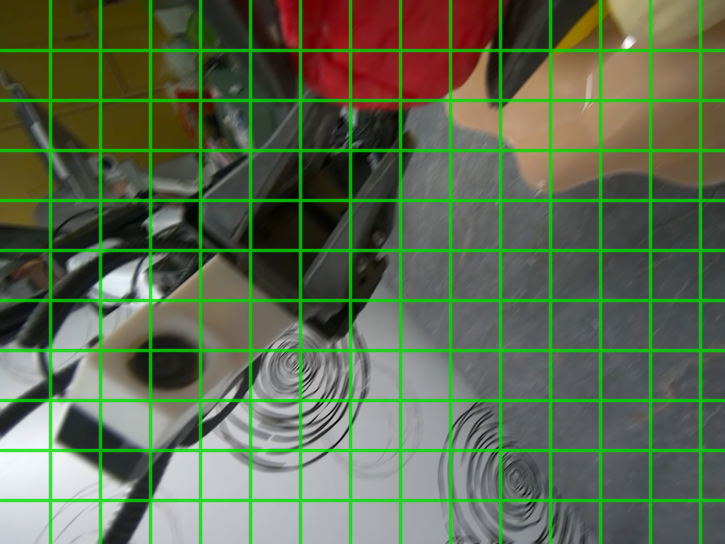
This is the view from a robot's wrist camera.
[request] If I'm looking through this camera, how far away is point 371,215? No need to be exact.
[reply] 12 centimetres
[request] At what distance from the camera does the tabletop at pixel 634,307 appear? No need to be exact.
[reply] 27 centimetres
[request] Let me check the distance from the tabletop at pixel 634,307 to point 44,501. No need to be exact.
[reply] 83 centimetres
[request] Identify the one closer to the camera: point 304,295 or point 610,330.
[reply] point 304,295
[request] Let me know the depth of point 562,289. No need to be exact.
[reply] 32 centimetres
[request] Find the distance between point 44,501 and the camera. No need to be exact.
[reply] 51 centimetres
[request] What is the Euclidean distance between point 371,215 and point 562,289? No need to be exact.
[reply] 30 centimetres
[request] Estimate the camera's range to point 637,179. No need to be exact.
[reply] 22 centimetres
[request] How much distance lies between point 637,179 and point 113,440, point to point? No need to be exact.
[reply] 34 centimetres
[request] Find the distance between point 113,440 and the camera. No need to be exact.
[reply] 10 centimetres
